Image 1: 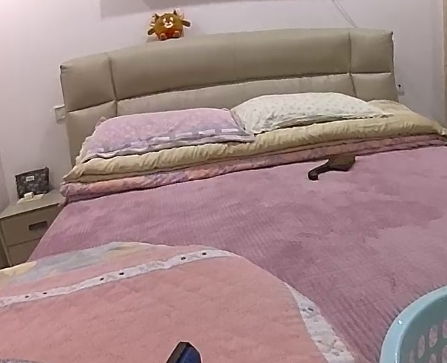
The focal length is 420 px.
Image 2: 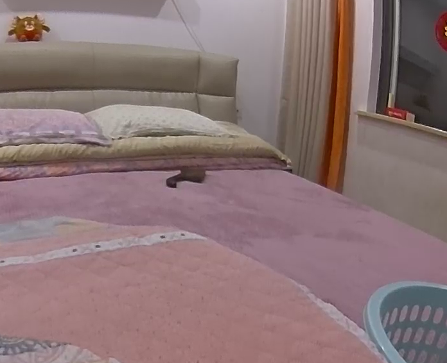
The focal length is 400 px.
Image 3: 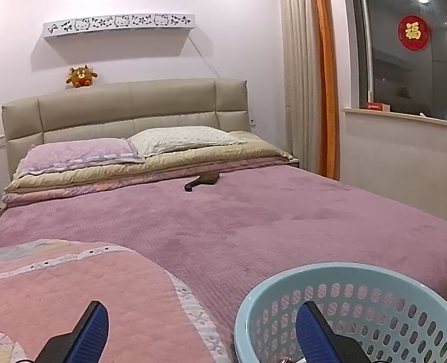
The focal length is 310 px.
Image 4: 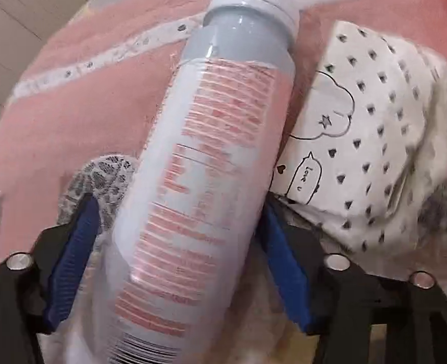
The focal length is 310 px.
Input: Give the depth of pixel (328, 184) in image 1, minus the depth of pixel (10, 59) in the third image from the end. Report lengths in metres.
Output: -0.48 meters.
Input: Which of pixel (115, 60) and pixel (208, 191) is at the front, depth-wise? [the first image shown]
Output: Pixel (208, 191).
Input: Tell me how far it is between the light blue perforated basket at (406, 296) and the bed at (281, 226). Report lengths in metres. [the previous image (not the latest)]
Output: Roughly 0.65 meters.
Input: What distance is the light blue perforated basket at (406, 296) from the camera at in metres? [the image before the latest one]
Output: Roughly 0.34 meters.
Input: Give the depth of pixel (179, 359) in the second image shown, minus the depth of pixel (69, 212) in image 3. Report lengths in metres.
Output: -0.98 meters.
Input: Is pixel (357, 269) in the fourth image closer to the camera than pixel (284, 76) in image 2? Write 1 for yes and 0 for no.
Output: 1
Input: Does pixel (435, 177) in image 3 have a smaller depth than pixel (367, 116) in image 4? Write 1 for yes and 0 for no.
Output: 0
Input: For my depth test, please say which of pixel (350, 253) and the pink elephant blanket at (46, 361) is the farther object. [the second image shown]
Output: Pixel (350, 253).
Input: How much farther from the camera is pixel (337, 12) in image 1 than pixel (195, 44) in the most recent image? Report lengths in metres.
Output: 2.28 meters.
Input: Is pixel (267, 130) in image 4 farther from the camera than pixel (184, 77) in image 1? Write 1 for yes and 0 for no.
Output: 0
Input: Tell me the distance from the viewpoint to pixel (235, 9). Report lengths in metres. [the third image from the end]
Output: Roughly 2.66 meters.
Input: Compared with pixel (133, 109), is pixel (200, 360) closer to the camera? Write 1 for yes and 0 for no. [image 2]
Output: 1
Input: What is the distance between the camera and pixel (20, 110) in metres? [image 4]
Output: Roughly 0.20 meters.
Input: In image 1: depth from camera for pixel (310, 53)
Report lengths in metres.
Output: Roughly 2.25 meters.
